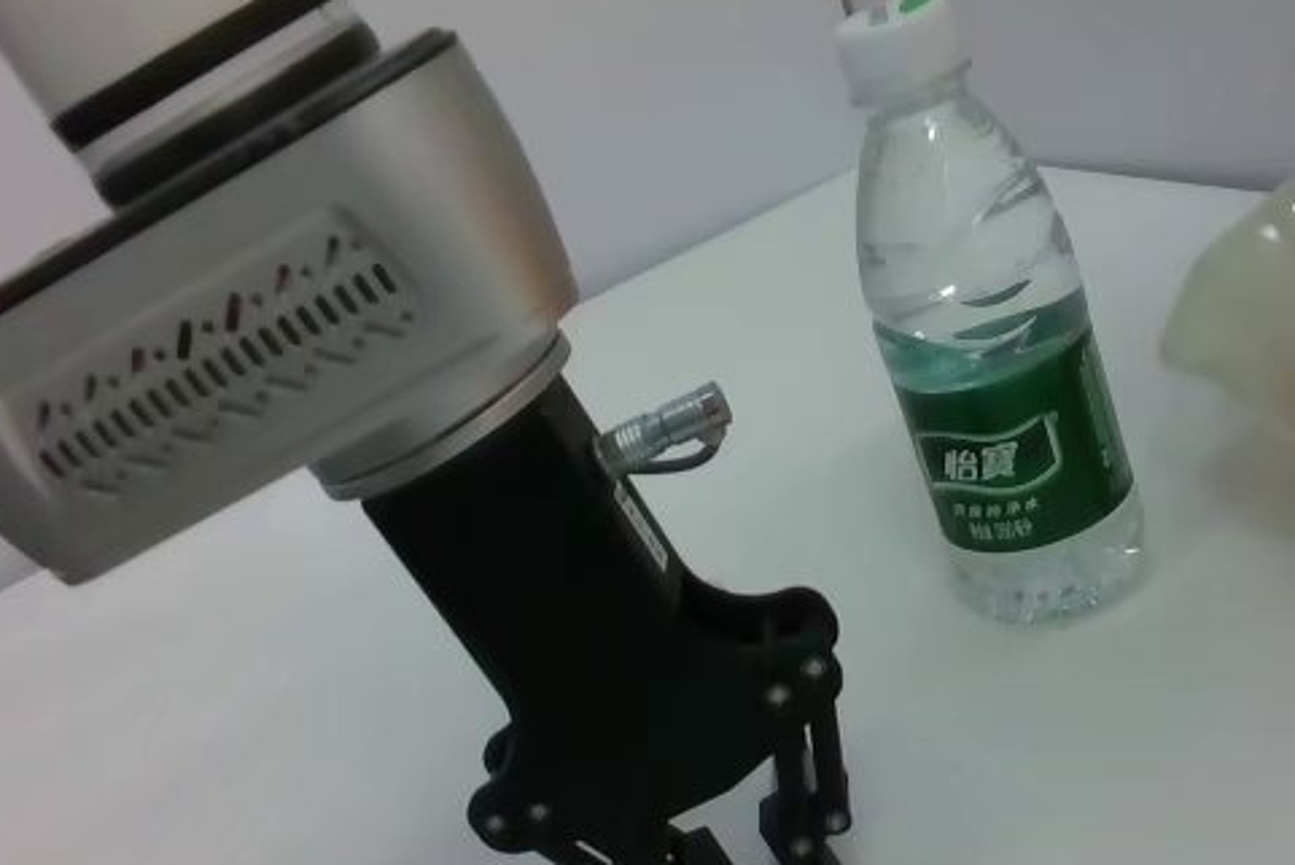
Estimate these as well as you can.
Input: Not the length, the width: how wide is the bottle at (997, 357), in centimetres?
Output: About 5.8 centimetres
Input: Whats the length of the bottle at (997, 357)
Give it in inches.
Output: About 7.0 inches
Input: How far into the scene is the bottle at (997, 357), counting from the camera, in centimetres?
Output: About 43.8 centimetres
